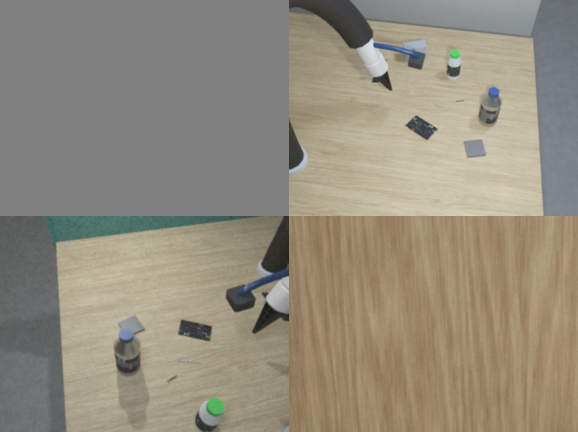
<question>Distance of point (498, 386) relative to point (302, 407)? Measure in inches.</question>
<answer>Around 3.8 inches.</answer>
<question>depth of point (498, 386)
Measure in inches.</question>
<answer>Around 7.4 inches.</answer>
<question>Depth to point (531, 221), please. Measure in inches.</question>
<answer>Around 6.8 inches.</answer>
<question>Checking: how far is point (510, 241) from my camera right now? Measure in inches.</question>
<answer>Around 6.9 inches.</answer>
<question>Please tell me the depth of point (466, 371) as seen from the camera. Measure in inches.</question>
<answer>Around 7.4 inches.</answer>
